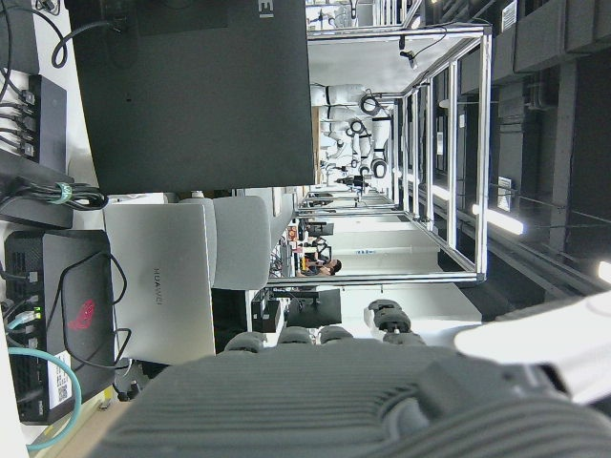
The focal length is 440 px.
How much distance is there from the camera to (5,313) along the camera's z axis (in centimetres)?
56.5

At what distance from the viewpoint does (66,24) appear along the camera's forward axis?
66.9 cm

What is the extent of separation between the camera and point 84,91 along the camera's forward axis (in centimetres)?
66.4

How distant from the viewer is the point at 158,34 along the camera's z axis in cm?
63.0

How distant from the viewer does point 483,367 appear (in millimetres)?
86

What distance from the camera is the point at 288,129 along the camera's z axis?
0.659 meters

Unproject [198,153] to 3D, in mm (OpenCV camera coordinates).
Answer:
(-166, -121, 677)

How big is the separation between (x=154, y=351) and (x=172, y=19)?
1.869ft

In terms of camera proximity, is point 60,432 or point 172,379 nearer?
point 172,379

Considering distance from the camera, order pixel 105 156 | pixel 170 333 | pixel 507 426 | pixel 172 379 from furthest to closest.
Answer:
pixel 170 333 > pixel 105 156 > pixel 172 379 > pixel 507 426

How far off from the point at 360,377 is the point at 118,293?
2.564 feet

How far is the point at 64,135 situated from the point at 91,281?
0.229m

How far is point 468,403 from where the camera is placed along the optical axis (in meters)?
0.076

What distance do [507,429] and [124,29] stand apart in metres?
0.709

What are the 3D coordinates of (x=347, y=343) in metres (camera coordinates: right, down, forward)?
(0.011, 0.030, 0.118)

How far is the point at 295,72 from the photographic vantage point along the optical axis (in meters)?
0.637

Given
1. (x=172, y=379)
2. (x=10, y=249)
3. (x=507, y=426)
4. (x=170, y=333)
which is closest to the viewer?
(x=507, y=426)

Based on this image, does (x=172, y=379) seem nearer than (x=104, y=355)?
Yes

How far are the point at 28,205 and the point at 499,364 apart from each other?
0.649m

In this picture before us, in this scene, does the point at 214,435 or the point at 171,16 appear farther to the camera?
the point at 171,16

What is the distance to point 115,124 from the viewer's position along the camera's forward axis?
0.671m

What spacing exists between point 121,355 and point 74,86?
47.2cm

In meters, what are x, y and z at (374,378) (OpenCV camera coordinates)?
(0.014, 0.030, 0.091)
